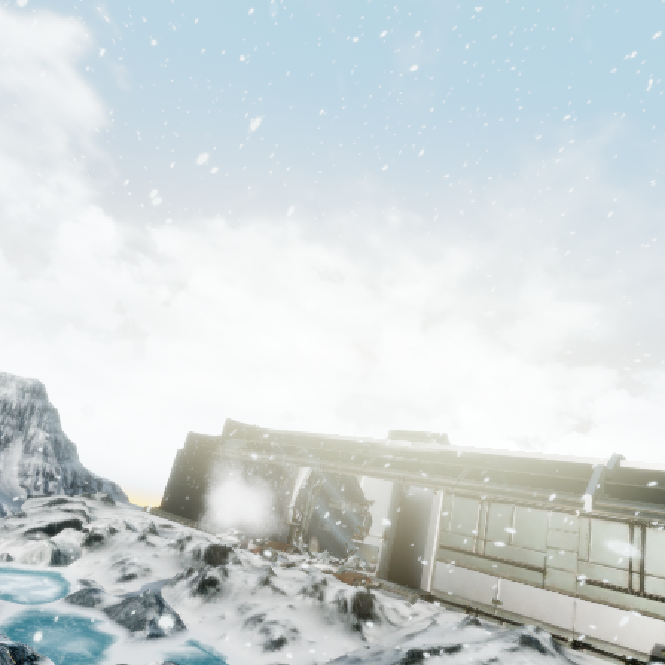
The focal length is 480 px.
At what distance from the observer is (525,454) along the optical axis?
586 inches

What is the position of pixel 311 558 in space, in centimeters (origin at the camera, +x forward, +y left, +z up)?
(1409, 57, -689)

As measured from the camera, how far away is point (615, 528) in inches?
388

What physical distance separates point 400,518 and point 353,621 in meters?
4.26

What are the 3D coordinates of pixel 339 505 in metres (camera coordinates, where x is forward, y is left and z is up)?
(25.98, -0.53, -9.73)

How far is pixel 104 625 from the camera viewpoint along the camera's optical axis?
30.3ft

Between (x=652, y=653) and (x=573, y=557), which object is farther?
(x=573, y=557)

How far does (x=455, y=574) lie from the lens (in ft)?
38.9

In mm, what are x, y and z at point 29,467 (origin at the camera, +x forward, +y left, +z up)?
(20801, 12461, -5783)

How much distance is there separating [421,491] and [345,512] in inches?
507

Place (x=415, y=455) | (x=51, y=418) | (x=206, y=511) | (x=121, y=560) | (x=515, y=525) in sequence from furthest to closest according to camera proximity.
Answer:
(x=51, y=418) > (x=206, y=511) > (x=415, y=455) > (x=121, y=560) > (x=515, y=525)

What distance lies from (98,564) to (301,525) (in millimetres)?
5730

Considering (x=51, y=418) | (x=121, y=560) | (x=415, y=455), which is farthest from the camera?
(x=51, y=418)

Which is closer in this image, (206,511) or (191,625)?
(191,625)

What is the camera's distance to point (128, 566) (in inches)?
483

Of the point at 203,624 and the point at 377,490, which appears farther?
the point at 377,490

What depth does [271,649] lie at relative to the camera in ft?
28.4

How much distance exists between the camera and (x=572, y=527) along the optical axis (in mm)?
10458

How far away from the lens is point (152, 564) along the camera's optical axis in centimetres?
1268

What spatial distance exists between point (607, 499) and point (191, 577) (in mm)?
10307

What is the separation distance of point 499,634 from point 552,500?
12.8 feet

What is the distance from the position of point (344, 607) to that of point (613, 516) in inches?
250

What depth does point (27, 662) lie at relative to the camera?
6.82m
